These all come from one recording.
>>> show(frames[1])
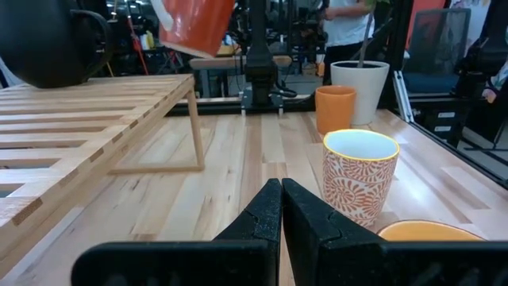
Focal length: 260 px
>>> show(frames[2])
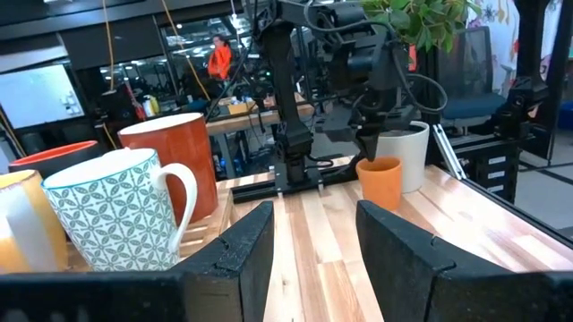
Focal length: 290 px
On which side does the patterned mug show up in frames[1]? Right
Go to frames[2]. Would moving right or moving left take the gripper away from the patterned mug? Right
